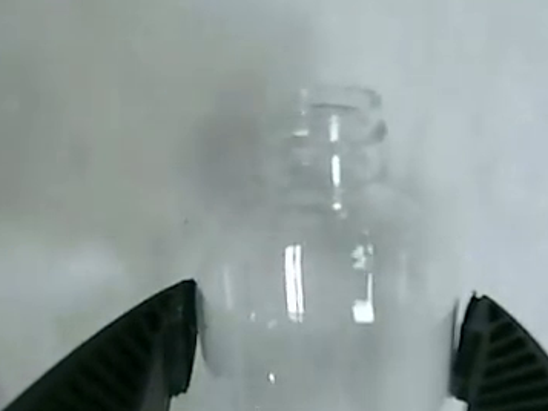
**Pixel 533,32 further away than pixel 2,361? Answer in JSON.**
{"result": false}

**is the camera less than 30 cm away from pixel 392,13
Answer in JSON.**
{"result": true}

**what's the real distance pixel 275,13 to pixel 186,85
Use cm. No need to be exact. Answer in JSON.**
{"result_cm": 2}

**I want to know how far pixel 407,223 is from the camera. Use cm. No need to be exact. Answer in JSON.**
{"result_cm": 14}

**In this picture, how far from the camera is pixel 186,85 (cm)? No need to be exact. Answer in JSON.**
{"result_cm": 13}

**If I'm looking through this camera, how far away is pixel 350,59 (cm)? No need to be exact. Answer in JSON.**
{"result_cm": 12}

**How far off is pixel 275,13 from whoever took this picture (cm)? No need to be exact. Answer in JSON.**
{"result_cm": 12}

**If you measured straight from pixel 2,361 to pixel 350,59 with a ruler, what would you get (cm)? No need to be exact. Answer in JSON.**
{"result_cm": 10}

